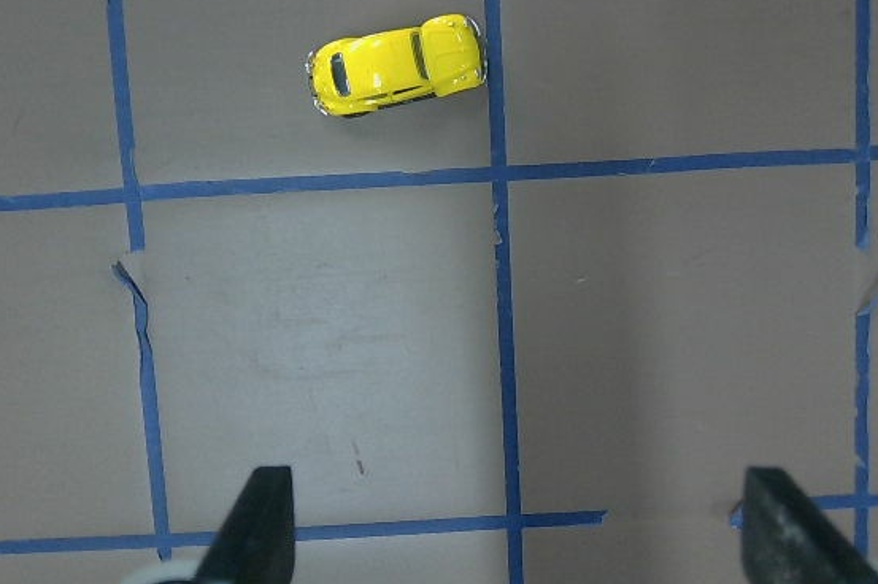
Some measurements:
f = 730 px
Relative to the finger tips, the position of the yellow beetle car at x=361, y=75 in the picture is higher.
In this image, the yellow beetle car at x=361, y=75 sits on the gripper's left.
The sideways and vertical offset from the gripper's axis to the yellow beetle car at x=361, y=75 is 7.0 cm left and 11.5 cm up.
